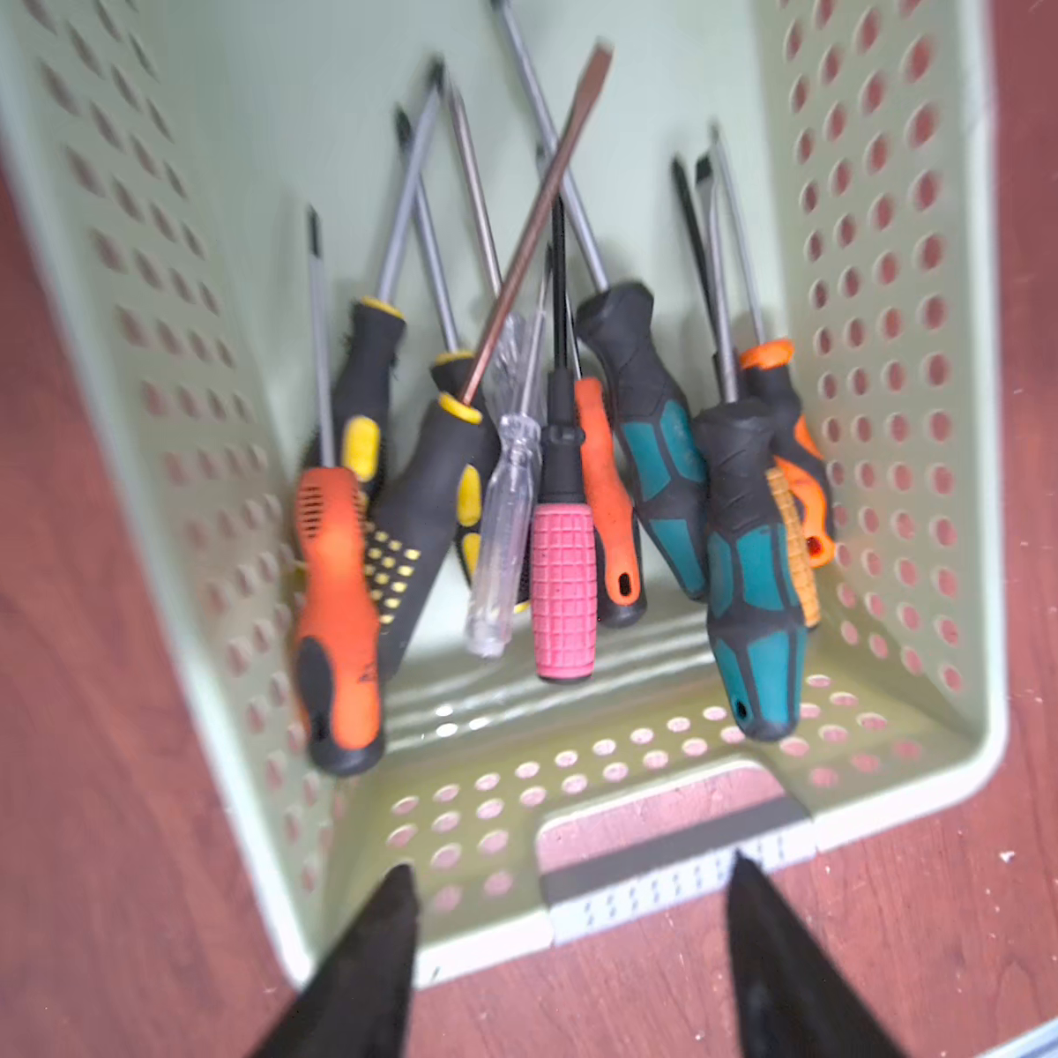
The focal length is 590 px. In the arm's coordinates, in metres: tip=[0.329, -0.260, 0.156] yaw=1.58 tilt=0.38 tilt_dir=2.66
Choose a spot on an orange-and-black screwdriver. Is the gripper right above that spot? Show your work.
Orange-and-black screwdriver: pixel (336, 587)
Spot straight below the gripper: (514, 626)
Gap right in the picture ≈ -0.055 m
Gap up in the picture ≈ 0.026 m
Picture right, in the arm's axes = (cos(yaw), sin(yaw)) = (cos(1.58), sin(1.58)) = (-0.009, 1.000)
Picture up, in the arm's axes = (-sin(yaw), cos(yaw)) = (-1.000, -0.009)
Move = gap right × picture right + gap up × picture up = -0.055 × (-0.009, 1.000) + 0.026 × (-1.000, -0.009) = (-0.026, -0.055) m
Target = tip + move = (0.329, -0.260) + (-0.026, -0.055) = (0.303, -0.315) m
Length of the move = √((-0.026)² + (-0.055)²) = 0.061 m
Lined up (within 0.02 m)? 0.061 ≥ 0.02, so no
